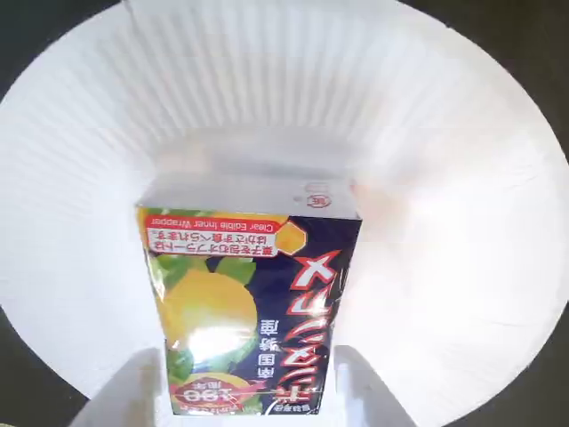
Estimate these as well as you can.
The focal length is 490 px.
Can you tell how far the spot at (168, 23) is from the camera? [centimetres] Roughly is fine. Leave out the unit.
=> 10
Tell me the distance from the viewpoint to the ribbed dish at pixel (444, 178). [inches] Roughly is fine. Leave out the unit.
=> 5
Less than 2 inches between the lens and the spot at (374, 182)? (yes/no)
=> no
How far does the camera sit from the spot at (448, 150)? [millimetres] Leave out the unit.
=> 128
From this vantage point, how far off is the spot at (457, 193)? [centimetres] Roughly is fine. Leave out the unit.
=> 14
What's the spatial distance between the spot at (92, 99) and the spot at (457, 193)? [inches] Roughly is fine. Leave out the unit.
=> 4
